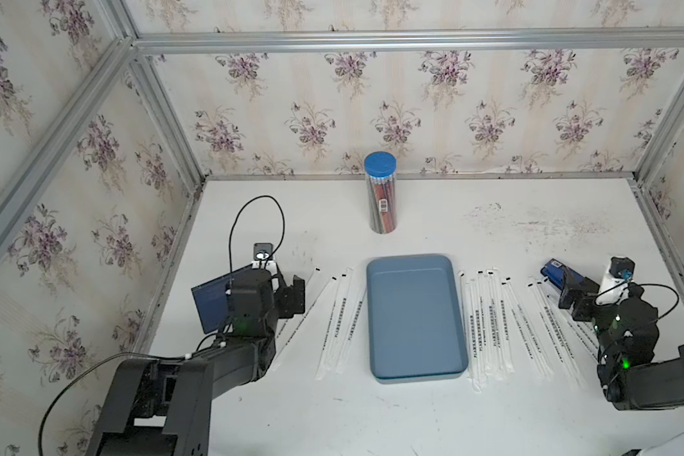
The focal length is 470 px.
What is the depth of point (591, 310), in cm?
83.3
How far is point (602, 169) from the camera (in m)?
1.285
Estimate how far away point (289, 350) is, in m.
0.925
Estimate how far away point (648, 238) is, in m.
1.121
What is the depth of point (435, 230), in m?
1.115
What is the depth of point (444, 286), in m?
1.024
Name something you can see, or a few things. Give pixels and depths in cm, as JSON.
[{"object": "pencil tube with blue lid", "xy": [381, 167], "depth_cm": 97.8}]
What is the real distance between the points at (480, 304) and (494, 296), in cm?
3.9
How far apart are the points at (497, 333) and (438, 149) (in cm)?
50.9
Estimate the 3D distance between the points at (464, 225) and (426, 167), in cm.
21.7
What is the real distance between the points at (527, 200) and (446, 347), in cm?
47.5
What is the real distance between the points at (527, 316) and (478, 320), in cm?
10.3
